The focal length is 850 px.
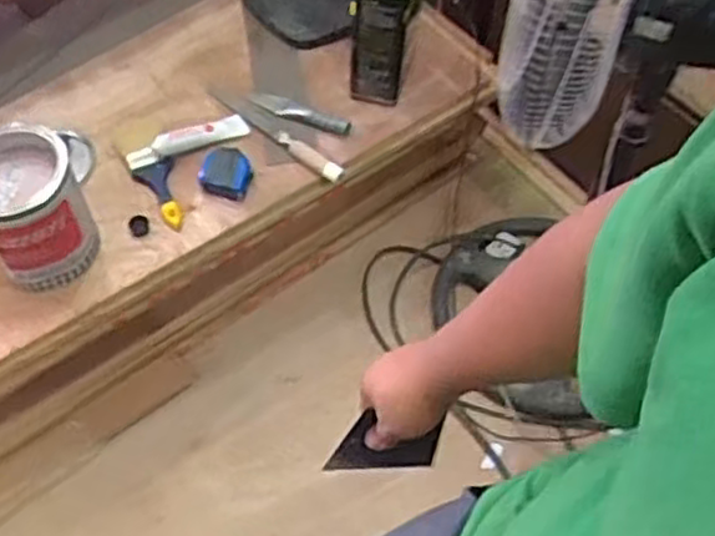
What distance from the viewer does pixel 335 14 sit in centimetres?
141.6

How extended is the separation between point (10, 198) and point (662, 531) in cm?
107.1

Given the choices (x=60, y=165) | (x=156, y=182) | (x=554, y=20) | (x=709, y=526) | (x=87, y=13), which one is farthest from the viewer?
(x=87, y=13)

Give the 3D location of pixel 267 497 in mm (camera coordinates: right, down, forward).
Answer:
(-147, 367, 1372)

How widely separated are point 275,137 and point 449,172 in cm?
38.9

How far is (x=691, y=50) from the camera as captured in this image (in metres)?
0.928

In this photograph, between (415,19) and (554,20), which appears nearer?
(554,20)

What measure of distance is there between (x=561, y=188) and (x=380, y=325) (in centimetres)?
44.0

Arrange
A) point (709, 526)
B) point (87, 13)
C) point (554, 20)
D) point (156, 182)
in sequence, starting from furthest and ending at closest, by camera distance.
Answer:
point (87, 13), point (156, 182), point (554, 20), point (709, 526)

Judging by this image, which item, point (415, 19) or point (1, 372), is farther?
point (415, 19)

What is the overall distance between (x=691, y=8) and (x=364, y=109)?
1.856 ft

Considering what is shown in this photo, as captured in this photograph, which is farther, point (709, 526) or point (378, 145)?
point (378, 145)

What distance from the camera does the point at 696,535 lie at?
239mm

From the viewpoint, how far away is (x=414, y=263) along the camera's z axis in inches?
60.67

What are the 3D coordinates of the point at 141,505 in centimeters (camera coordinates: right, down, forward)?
(-34.8, 38.1, 135.5)

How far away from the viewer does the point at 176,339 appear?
1.441 meters

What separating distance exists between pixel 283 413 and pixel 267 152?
1.471 ft

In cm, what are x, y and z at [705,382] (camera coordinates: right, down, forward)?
(9.3, 3.1, 24.5)

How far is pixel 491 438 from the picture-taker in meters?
1.394

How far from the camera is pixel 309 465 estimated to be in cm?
139.8

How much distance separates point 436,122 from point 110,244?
547 millimetres

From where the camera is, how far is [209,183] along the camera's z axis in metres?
1.280

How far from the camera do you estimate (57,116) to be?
1.378 metres
